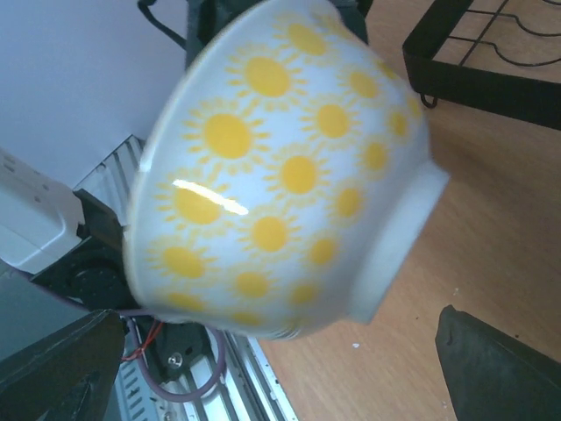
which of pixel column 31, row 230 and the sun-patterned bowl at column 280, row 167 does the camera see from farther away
pixel column 31, row 230
